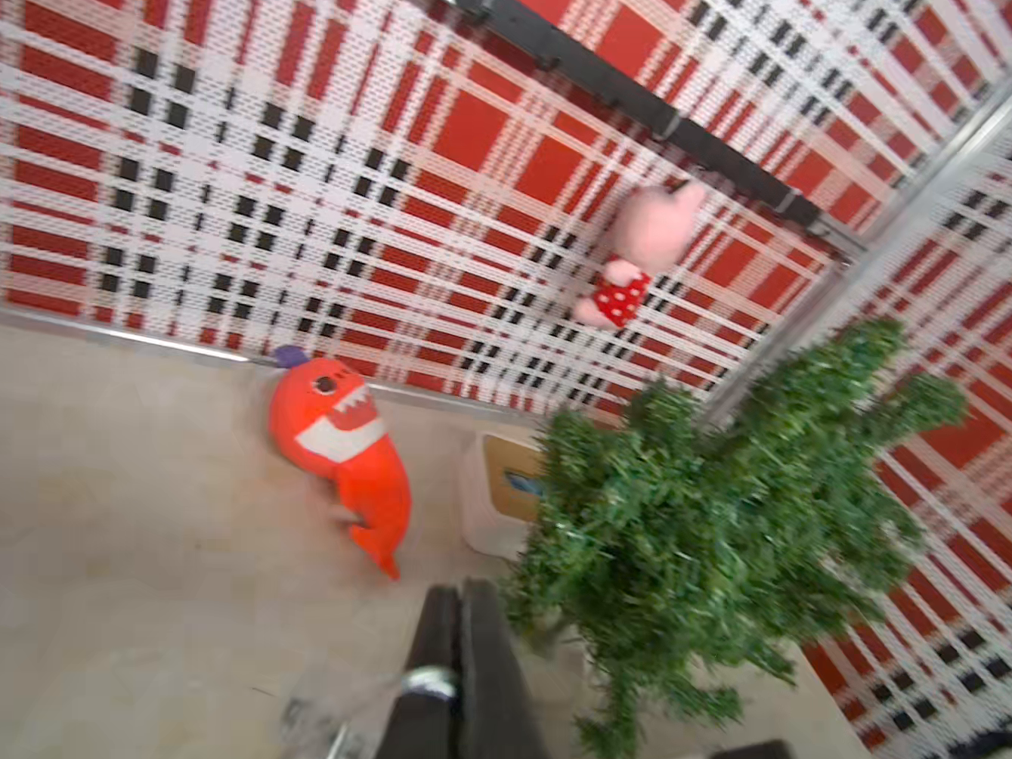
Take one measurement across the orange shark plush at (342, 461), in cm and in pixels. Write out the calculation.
Physical size ≈ 24.6 cm
Edges: (290, 347), (397, 578)
Apparent size = √((397 - 290)² + (578 - 347)²) = 255 px
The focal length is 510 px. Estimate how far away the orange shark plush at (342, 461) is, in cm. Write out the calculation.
Depth = focal length × physical size / apparent size = 510 × 24.6 / 255 = 49.2 cm
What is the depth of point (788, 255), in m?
0.807
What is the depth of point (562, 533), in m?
0.333
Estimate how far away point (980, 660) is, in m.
0.625
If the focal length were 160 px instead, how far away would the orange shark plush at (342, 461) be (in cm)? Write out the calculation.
Depth = focal length × physical size / apparent size = 160 × 24.6 / 255 = 15.4 cm
